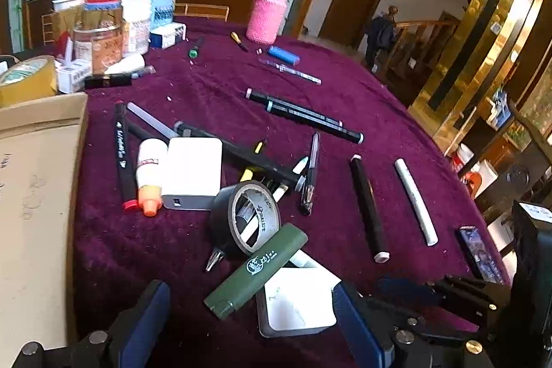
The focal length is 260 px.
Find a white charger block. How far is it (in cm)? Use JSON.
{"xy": [192, 171], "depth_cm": 19.9}
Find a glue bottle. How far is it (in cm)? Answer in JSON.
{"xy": [152, 152], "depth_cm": 20.5}
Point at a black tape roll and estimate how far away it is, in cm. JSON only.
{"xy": [227, 238], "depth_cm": 17.1}
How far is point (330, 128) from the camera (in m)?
0.34
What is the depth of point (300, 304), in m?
0.16
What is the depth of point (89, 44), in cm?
25.8
